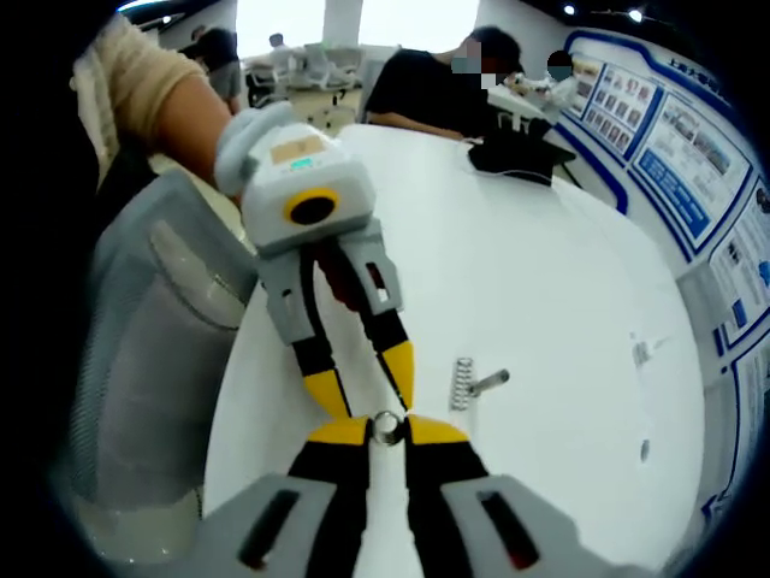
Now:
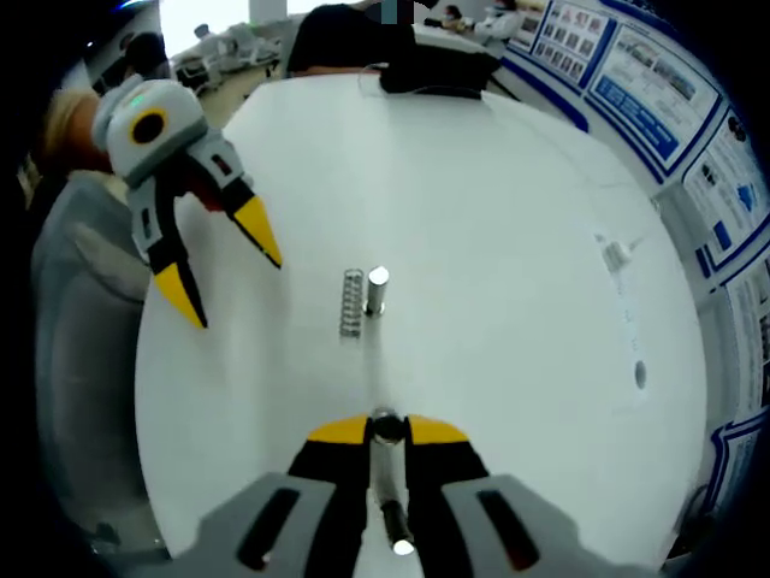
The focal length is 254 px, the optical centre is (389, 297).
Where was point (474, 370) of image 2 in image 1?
[536, 442]
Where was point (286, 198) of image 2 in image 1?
[403, 272]
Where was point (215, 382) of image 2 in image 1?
hidden
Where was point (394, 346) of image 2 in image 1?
[487, 421]
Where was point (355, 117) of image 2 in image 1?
[453, 194]
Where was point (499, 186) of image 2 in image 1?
[567, 287]
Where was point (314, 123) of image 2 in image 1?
[417, 192]
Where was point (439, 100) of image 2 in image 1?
[519, 185]
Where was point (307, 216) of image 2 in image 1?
[423, 297]
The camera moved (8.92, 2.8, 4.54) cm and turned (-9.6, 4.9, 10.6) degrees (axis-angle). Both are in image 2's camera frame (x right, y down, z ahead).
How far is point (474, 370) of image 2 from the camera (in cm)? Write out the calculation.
Match in image 1: (536, 442)
Lens distortion: too large to triangulate
Depth ≈ 18.9 cm
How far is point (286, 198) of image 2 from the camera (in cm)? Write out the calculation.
Match in image 1: (403, 272)
Lens distortion: too large to triangulate
Depth ≈ 23.7 cm
